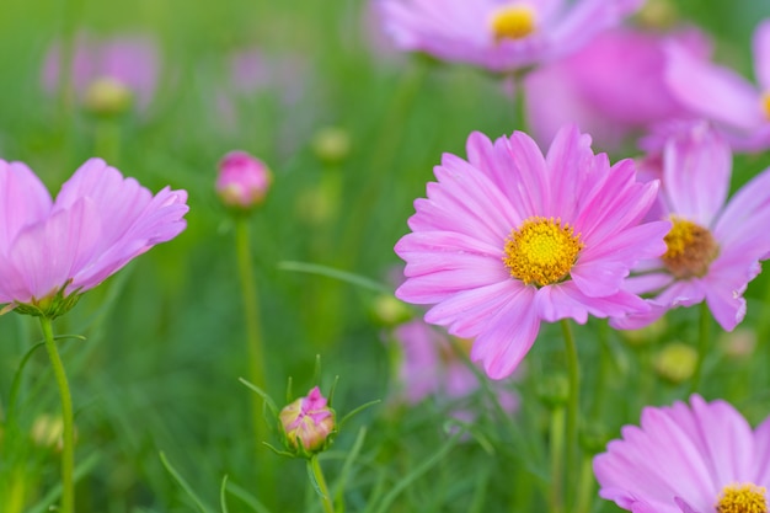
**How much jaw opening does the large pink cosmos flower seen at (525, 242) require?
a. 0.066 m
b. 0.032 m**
a

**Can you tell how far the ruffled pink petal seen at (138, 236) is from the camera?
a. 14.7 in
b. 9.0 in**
a

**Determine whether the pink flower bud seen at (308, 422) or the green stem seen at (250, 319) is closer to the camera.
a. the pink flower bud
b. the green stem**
a

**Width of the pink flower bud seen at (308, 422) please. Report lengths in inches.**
0.5 in

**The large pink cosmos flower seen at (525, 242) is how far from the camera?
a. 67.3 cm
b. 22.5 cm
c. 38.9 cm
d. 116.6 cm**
c

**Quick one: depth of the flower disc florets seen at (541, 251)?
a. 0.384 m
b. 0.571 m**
a

